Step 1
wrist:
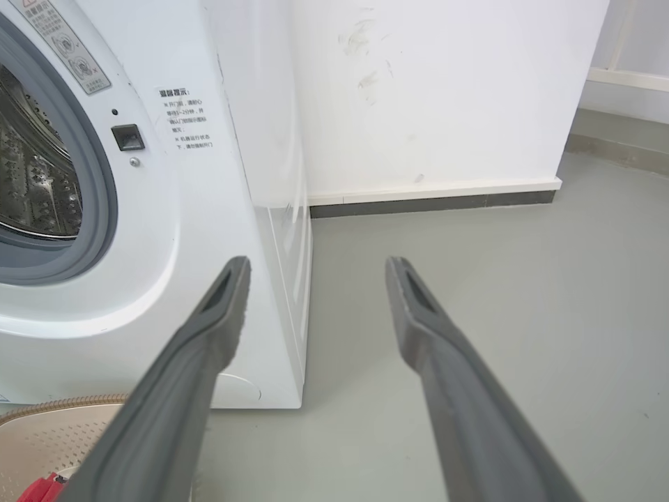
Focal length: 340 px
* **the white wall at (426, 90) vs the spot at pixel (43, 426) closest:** the spot at pixel (43, 426)
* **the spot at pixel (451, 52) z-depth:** 779 mm
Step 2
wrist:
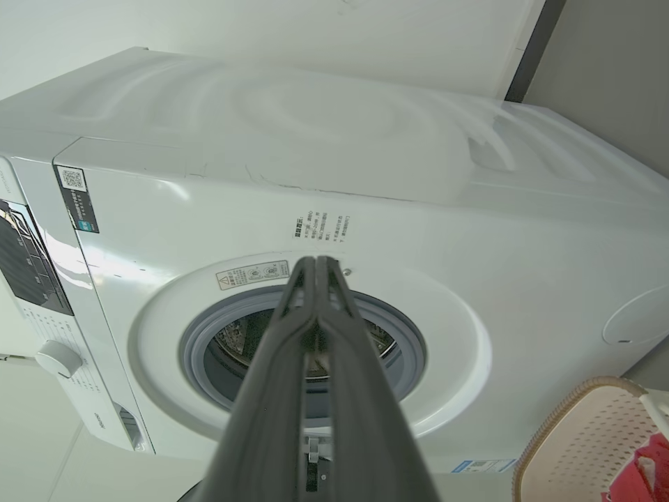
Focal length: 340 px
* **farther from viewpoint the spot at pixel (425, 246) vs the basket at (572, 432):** the basket at (572, 432)
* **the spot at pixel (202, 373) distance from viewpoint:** 487 mm
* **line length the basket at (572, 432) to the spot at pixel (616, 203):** 316 mm
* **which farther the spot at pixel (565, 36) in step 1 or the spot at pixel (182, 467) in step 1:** the spot at pixel (565, 36) in step 1
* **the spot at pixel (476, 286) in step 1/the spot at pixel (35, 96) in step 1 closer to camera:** the spot at pixel (35, 96) in step 1
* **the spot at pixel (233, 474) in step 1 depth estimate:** 512 mm
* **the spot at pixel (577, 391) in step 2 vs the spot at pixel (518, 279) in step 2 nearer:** the spot at pixel (518, 279) in step 2
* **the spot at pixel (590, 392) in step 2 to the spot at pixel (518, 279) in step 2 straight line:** 196 mm
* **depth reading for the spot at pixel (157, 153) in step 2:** 296 mm
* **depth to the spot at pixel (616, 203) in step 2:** 381 mm
